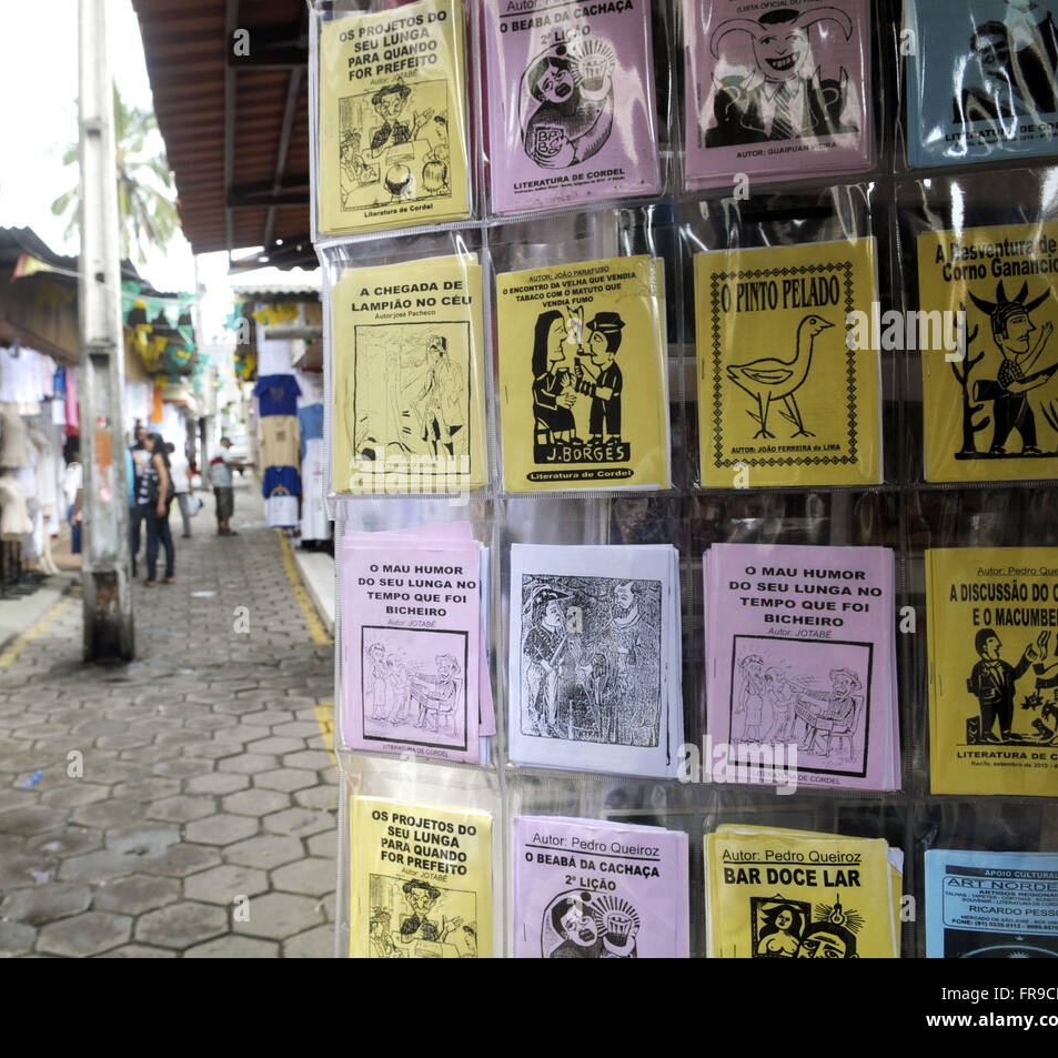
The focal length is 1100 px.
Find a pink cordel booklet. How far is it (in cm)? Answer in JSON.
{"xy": [803, 663], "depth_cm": 70.1}
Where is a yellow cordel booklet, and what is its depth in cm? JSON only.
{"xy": [1019, 351], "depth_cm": 68.1}
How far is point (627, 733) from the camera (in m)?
0.729
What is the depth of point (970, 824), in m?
0.699
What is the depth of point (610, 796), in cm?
74.0
